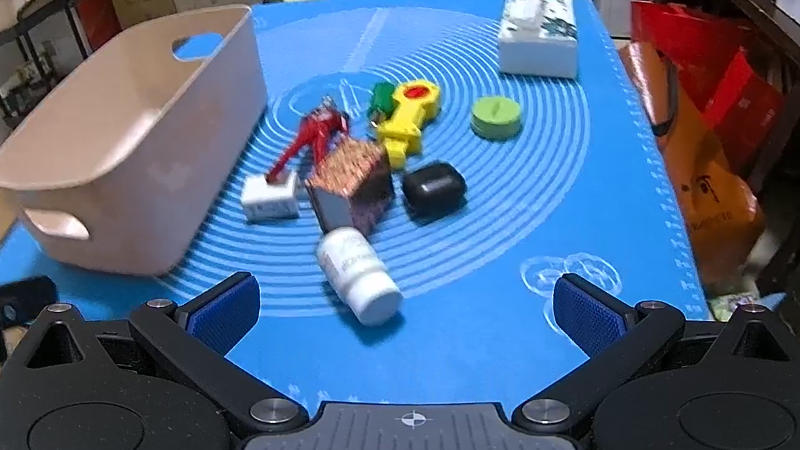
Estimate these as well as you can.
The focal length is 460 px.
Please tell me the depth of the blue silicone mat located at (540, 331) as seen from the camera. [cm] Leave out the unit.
27.6
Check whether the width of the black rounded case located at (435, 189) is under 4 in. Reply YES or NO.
YES
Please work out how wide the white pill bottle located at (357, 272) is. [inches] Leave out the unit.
1.4
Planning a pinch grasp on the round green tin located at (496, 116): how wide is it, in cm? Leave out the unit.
4.9
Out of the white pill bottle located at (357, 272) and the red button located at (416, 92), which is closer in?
white pill bottle
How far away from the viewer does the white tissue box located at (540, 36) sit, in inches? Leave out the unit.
18.8
